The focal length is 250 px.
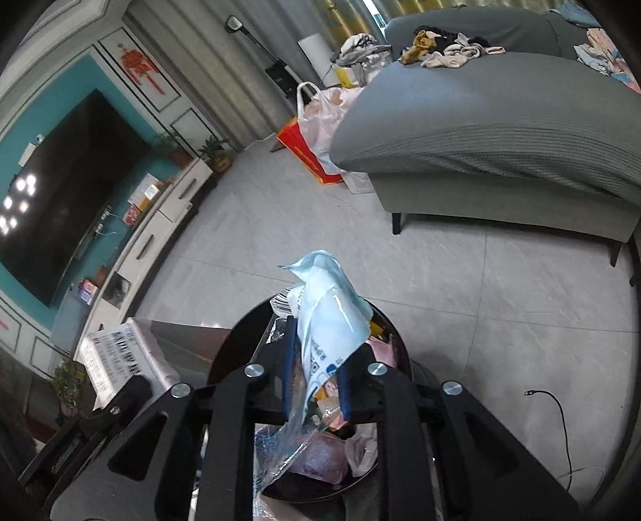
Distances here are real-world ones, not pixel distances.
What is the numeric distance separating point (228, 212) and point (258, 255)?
2.177 feet

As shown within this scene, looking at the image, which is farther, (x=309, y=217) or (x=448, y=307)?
(x=309, y=217)

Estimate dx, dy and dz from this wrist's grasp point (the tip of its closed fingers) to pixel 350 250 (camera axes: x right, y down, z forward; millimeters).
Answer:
(110, -72, 708)

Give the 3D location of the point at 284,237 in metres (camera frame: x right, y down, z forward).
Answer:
(-0.146, -0.102, 1.075)

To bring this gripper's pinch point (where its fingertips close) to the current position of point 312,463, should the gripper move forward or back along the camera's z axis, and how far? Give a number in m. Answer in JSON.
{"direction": "forward", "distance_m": 0.064}

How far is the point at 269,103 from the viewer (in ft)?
6.000

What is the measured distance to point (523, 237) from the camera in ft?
1.730

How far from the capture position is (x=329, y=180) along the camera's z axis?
3.671 ft

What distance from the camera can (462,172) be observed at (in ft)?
1.437

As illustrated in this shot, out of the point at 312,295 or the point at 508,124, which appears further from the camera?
the point at 508,124

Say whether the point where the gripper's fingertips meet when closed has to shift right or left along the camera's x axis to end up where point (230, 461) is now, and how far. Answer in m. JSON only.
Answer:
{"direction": "left", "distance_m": 0.022}

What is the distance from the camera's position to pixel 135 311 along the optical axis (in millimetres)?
1555

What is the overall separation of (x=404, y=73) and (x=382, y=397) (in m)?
0.833

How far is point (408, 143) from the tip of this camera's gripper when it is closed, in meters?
0.418

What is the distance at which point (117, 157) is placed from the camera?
1458 mm

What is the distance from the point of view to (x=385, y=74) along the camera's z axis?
0.643 metres

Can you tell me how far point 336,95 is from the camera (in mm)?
755

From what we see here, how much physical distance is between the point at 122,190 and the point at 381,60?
6.962 ft

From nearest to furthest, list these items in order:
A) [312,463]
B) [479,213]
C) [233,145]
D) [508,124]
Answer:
[312,463], [508,124], [479,213], [233,145]

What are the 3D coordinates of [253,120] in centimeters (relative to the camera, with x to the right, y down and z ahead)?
(-63.1, -137.0, 208.1)

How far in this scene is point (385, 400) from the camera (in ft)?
0.212

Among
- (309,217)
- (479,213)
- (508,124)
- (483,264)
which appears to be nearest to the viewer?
(508,124)

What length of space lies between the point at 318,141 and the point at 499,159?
640 millimetres

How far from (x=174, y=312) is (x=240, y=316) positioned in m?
0.612

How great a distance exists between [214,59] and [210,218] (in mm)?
1477

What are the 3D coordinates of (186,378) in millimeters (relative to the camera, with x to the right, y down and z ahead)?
(-228, 206, 351)
